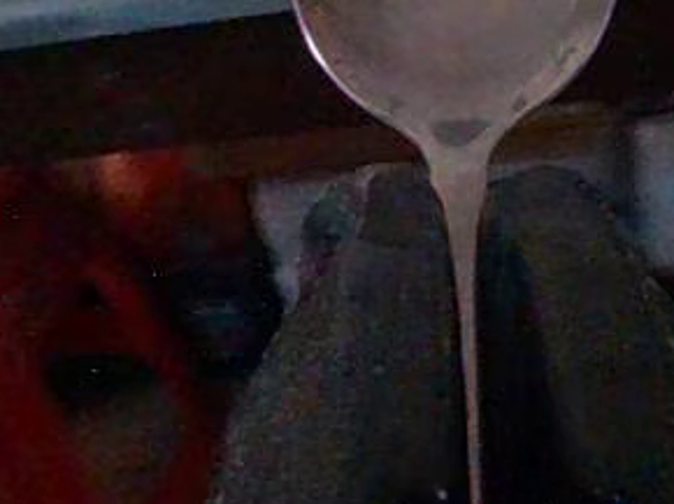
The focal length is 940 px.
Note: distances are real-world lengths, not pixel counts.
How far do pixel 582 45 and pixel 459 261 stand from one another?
36 millimetres

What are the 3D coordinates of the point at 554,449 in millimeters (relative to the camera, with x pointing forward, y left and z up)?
(63, -14, -13)

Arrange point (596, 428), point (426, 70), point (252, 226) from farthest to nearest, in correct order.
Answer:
point (252, 226) → point (426, 70) → point (596, 428)

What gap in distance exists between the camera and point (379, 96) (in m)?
0.11

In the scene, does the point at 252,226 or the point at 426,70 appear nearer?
the point at 426,70

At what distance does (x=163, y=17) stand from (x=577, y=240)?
12.89 inches

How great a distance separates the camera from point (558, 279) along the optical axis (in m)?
0.07

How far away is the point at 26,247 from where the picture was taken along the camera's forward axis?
2.488 feet

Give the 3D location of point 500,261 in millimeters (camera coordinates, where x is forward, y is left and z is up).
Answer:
(80, -14, -1)

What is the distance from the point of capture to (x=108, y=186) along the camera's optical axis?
92.4 cm

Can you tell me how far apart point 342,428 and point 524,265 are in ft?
0.07

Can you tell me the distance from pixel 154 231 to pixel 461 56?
907mm

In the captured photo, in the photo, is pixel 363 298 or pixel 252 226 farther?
pixel 252 226

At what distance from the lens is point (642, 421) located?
63 millimetres

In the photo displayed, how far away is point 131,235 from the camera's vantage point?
949 mm

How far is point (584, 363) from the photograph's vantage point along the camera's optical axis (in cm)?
6.6

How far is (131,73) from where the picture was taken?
1.379ft

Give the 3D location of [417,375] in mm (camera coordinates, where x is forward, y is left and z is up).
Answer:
(65, -5, -8)

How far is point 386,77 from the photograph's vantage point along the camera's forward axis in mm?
112

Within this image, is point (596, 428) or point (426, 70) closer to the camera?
point (596, 428)

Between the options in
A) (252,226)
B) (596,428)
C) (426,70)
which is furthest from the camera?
(252,226)

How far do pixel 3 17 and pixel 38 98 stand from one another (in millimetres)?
57
